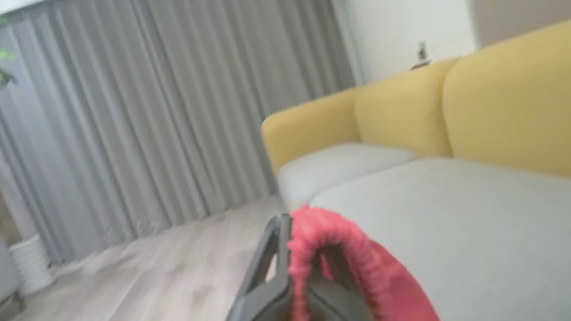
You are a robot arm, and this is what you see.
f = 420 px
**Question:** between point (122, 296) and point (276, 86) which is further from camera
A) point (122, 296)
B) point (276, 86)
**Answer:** B

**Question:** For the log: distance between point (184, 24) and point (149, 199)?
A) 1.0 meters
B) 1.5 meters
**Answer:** B

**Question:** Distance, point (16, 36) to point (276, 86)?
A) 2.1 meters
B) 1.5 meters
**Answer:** A

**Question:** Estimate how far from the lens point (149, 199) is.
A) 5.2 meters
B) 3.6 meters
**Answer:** B

